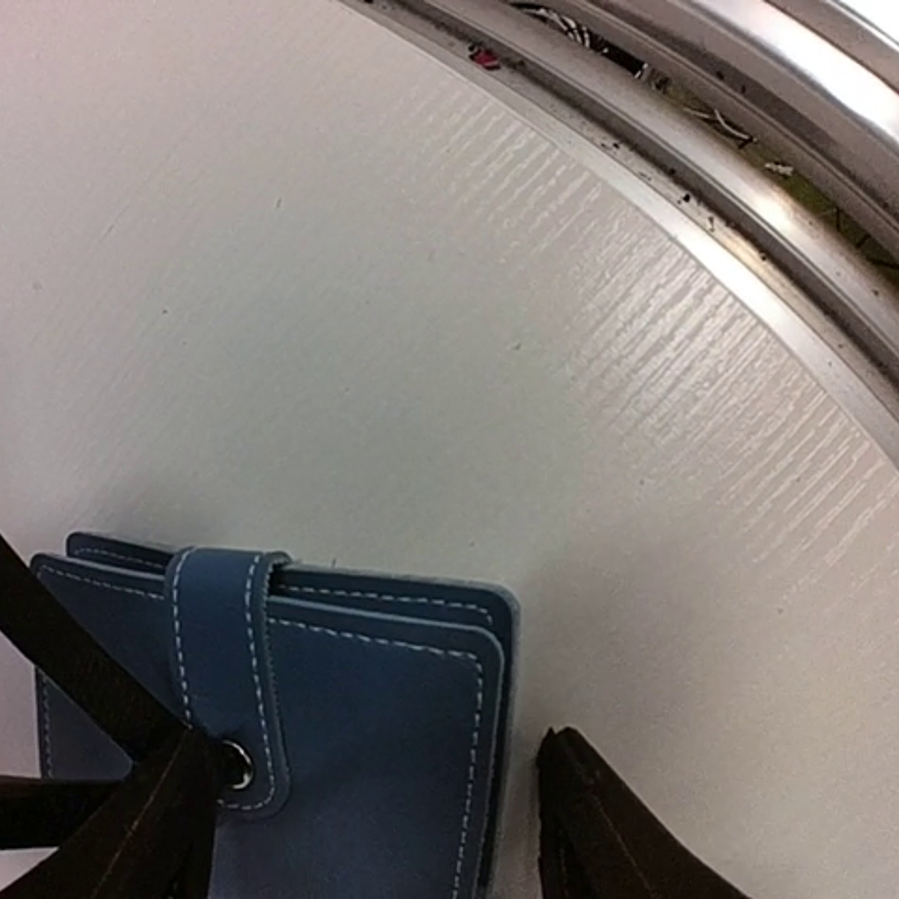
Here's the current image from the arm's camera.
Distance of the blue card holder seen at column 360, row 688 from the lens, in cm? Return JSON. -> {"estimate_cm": 9.4}
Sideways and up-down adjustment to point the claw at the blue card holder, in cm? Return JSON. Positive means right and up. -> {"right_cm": -0.2, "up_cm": 1.2}
